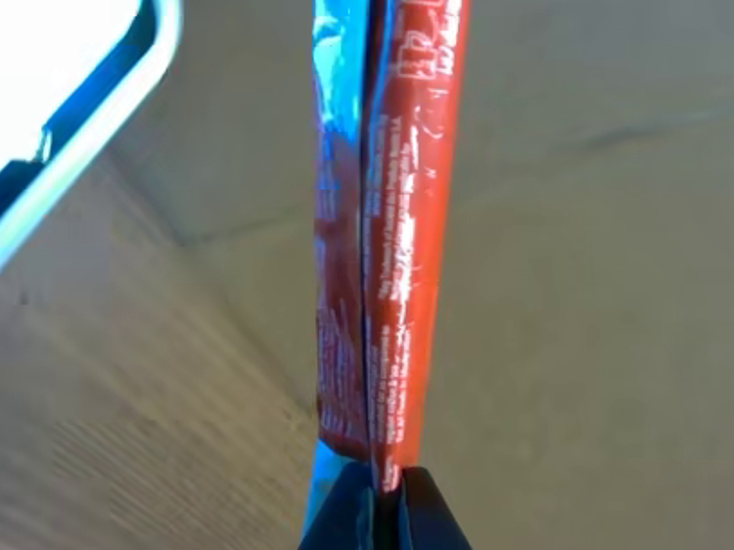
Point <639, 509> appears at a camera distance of 14.1 inches.
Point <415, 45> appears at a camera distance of 3.2 inches.
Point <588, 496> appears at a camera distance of 14.1 inches.
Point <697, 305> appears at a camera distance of 9.4 inches.
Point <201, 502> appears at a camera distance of 9.2 inches.
